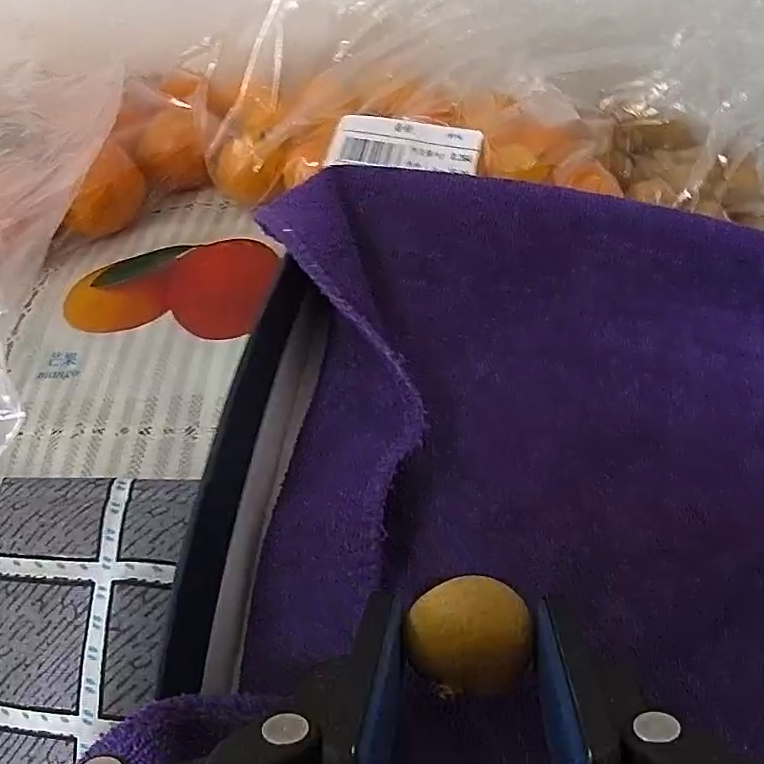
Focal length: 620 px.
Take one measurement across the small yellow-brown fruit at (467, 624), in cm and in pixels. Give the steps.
Real size ~ 2.3 cm
Opposite edges: (467, 575), (467, 691)
Size in the image = 691 - 575 = 116 px
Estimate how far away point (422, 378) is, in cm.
17.3
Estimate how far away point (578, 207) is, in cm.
18.3
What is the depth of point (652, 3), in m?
0.210
